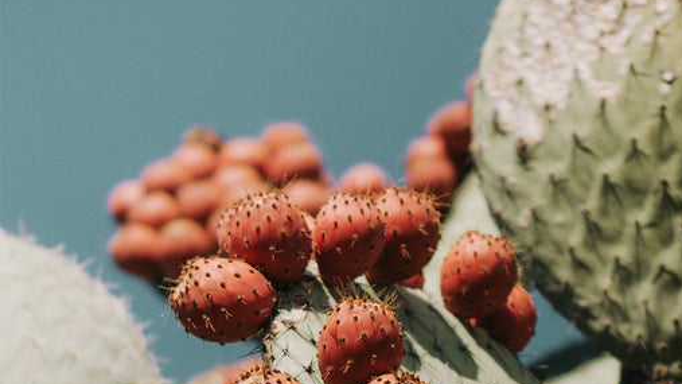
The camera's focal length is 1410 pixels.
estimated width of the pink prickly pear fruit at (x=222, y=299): 0.048 m.
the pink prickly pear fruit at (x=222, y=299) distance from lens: 0.817 m.
